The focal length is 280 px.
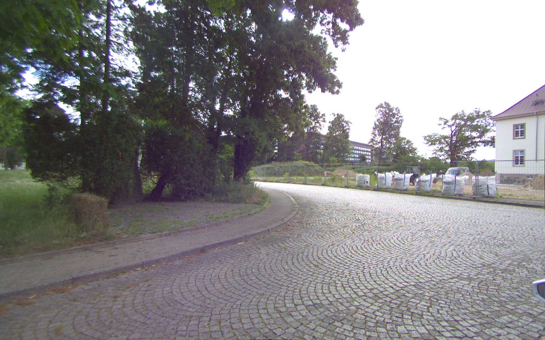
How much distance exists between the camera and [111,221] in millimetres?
7219

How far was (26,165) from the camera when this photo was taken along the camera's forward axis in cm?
868

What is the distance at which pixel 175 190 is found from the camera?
1408 cm

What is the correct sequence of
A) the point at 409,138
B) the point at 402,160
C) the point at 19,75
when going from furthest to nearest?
1. the point at 409,138
2. the point at 402,160
3. the point at 19,75

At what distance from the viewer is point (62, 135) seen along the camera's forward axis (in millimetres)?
8964

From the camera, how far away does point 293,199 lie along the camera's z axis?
14359 millimetres

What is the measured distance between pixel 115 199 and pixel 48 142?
3.24 meters

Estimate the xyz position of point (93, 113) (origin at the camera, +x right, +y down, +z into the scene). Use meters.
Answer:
(-5.66, -1.76, 8.72)

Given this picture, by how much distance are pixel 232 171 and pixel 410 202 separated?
12.3 metres

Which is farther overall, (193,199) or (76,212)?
(193,199)

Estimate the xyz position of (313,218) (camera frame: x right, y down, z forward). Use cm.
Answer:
(130, 147, 928)

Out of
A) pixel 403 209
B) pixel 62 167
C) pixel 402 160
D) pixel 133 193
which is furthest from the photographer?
pixel 402 160

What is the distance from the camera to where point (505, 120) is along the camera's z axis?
43065 millimetres

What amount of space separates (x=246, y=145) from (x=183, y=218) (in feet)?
37.8

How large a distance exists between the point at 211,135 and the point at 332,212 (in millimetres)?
11625

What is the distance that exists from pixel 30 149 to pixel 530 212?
17.0m

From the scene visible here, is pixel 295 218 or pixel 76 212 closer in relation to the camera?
pixel 76 212

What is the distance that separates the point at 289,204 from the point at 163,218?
18.5 feet

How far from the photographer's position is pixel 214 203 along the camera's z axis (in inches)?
442

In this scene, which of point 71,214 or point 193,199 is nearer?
point 71,214

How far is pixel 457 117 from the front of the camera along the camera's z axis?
78488 mm

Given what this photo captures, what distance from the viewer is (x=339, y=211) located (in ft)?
34.2

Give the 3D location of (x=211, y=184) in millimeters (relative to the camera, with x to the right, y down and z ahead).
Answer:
(-3186, 618, 14195)
